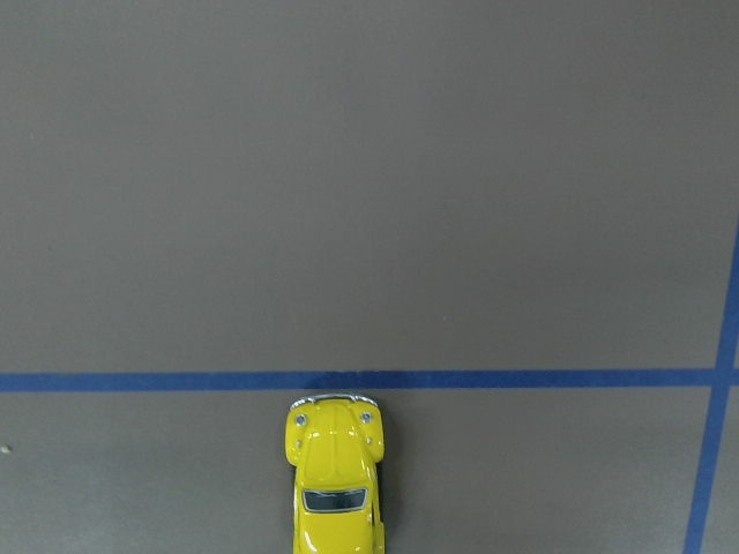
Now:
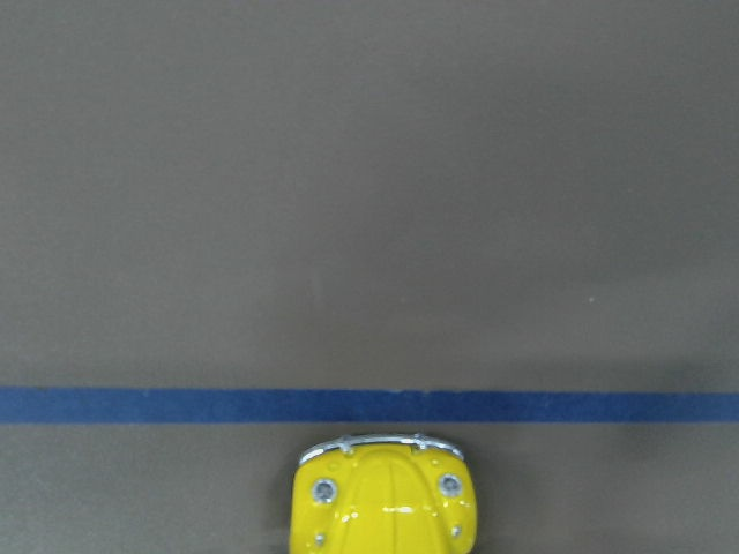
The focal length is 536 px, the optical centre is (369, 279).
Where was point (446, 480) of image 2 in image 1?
[364, 415]
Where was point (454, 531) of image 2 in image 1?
[368, 440]
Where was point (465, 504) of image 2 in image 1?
[375, 427]
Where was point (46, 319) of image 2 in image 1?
[166, 339]
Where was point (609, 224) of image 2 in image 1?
[447, 278]
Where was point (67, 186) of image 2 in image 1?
[176, 276]
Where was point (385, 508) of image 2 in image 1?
[330, 429]
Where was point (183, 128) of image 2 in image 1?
[226, 247]
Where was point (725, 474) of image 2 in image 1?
[553, 422]
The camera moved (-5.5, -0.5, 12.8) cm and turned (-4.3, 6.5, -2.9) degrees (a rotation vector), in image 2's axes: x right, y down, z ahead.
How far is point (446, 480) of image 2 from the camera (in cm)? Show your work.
Match in image 1: (364, 415)
Lens distortion: small
Corrected for the turn = (364, 415) rotated by (4.3, -6.5, 2.9) degrees = (298, 372)
Parallax in x = 298 - 446 = -148 px
Pixels from centre = 298 - 369 = -71 px
Depth = (focal length × move right - pixels from centre × move ahead) / parallax = (536 × (-5.5) - (-71) × 12.8) / (-148) = (-2948 - (-908.8)) / (-148) = -2039.2 / (-148) = 13.8 cm
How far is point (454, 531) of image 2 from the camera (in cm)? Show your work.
Match in image 1: (368, 440)
Lens distortion: small
Corrected for the turn = (368, 440) rotated by (4.3, -6.5, 2.9) degrees = (300, 396)
Parallax in x = 300 - 454 = -154 px
Pixels from centre = 300 - 369 = -69 px
Depth = (focal length × move right - pixels from centre × move ahead) / parallax = (536 × (-5.5) - (-69) × 12.8) / (-154) = (-2948 - (-883.2)) / (-154) = -2064.8 / (-154) = 13.4 cm
